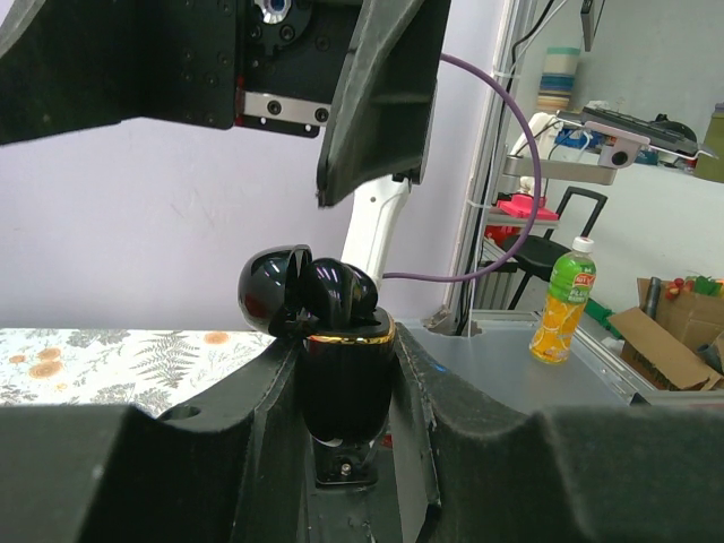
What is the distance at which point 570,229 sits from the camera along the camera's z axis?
2.17m

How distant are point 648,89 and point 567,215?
1.20m

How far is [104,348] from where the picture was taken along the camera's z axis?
67.7cm

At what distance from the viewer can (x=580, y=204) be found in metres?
2.10

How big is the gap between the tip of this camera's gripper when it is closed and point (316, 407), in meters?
0.04

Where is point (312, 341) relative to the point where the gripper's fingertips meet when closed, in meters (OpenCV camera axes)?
(-0.008, -0.003, -0.050)

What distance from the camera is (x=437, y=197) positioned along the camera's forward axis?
0.77 metres

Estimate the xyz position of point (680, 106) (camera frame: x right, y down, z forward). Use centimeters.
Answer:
(184.5, -95.0, 246.9)

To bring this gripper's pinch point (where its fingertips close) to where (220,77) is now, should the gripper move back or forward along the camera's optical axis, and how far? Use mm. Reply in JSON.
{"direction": "forward", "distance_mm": 24}

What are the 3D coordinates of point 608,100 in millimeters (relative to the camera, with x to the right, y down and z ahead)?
(1702, -1171, 2928)

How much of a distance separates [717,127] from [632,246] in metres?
0.69

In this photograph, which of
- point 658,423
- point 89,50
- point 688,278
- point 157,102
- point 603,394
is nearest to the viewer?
point 658,423

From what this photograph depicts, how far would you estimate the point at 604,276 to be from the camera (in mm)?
2640

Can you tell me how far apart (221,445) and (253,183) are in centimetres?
70.5

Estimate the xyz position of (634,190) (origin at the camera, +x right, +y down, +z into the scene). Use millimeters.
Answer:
(1598, -483, 2496)

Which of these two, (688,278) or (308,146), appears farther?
(688,278)

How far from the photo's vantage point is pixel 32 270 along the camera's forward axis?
2.352ft

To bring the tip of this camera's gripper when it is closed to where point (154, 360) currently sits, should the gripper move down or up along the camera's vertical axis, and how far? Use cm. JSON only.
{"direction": "down", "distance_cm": 10.9}

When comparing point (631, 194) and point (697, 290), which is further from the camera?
point (631, 194)

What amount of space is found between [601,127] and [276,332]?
66.4cm

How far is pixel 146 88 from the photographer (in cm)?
17.7

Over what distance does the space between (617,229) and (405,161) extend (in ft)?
9.43

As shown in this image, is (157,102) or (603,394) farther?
(603,394)

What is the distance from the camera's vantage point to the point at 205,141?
2.229 ft

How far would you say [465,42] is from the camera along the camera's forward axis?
67.6 centimetres

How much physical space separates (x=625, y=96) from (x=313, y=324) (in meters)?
3.42

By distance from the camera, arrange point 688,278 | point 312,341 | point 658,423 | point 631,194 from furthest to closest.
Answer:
point 631,194, point 688,278, point 312,341, point 658,423
